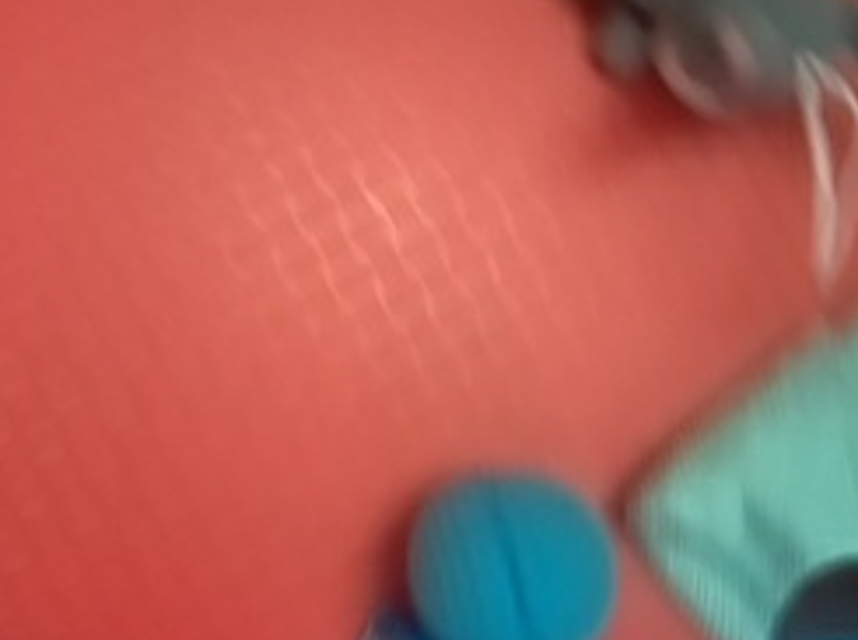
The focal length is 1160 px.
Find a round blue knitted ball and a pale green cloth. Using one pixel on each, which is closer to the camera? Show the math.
Round blue knitted ball: at (509, 554), depth: about 21.4 cm
Pale green cloth: at (828, 466), depth: about 23.8 cm
Comparison: 21.4 < 23.8
Closer: round blue knitted ball
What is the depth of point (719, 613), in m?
0.242
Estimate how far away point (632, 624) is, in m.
0.246
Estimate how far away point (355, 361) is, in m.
0.248
